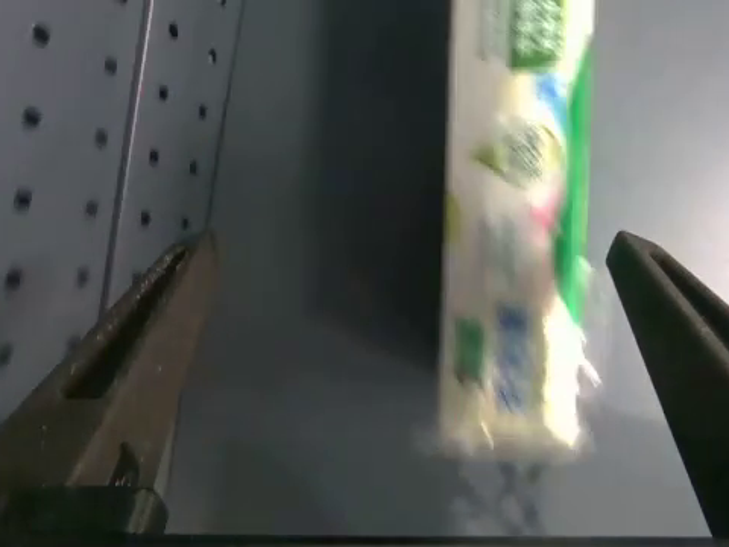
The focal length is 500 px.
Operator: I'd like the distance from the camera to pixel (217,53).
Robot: 0.239 m
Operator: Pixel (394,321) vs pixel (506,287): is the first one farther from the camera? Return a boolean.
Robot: true
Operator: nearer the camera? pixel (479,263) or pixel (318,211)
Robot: pixel (479,263)
